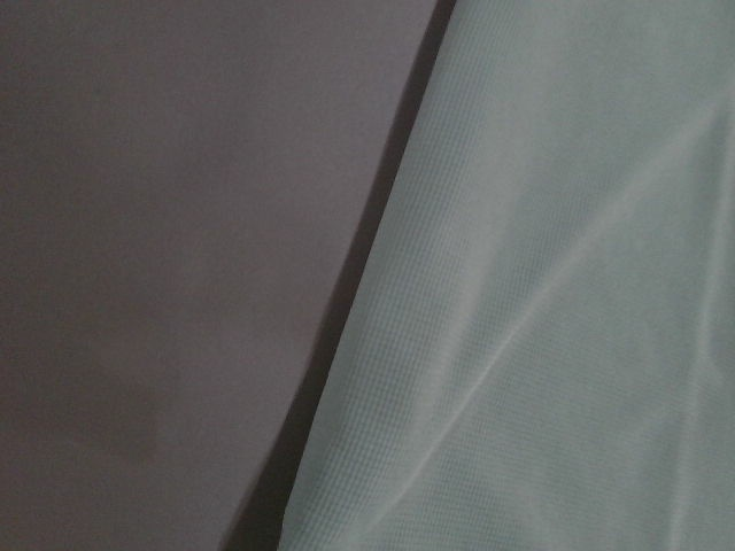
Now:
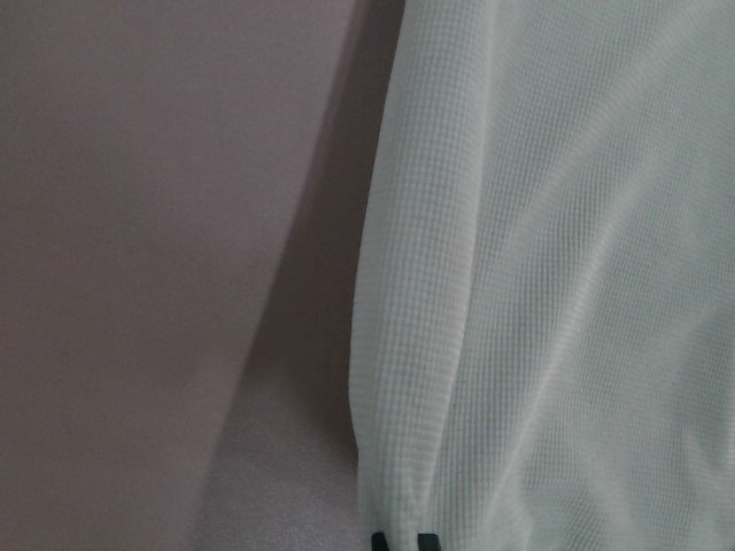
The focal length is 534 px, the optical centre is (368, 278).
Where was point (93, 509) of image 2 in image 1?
out of view
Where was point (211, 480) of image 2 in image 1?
out of view
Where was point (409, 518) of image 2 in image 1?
out of view
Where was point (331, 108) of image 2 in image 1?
[335, 300]
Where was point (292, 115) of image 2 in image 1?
[303, 310]
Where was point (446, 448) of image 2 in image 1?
out of view
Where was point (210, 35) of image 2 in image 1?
[236, 250]
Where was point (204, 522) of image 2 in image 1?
out of view
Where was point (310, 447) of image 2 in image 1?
out of view
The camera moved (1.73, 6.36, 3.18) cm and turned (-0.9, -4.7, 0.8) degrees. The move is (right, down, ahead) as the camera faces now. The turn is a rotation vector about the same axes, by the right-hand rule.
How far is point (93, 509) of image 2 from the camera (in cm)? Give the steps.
In image 1: out of view, so can't triangulate
Estimated depth ≈ 16.4 cm
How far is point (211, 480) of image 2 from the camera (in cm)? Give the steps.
In image 1: out of view, so can't triangulate
Estimated depth ≈ 17.6 cm
